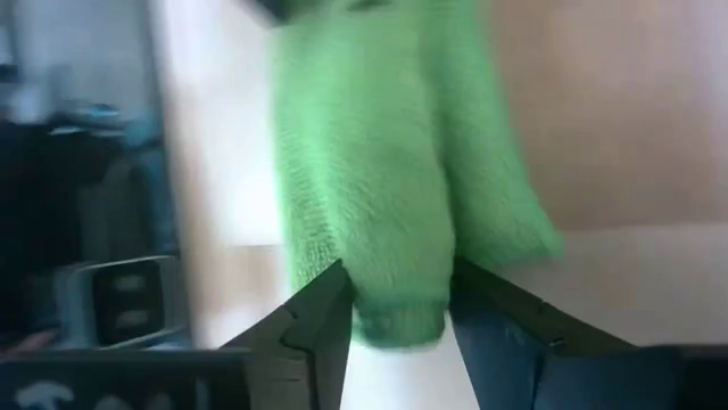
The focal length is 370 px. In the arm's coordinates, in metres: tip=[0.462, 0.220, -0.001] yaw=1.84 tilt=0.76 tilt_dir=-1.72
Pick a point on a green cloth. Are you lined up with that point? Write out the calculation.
Green cloth: pixel (407, 194)
Going straight down, the gripper lands at: (401, 269)
Error right in the image ≈ 0.010 m
Error up in the image ≈ 0.023 m
Image right, in the arm's axes = (cos(yaw), sin(yaw)) = (cos(1.84), sin(1.84)) = (-0.266, 0.964)
Image up, in the arm's axes = (-sin(yaw), cos(yaw)) = (-0.964, -0.266)
Move = error right * image right + error up * image up = 0.010 * (-0.266, 0.964) + 0.023 * (-0.964, -0.266) = (-0.025, 0.004) m
Goal = tip + move = (0.462, 0.220) + (-0.025, 0.004) = (0.437, 0.224) m
Length of the move = sqrt((-0.025)^2 + 0.004^2) = 0.025 m
Lined up (within 0.02 m)? 0.025 >= 0.02, so no
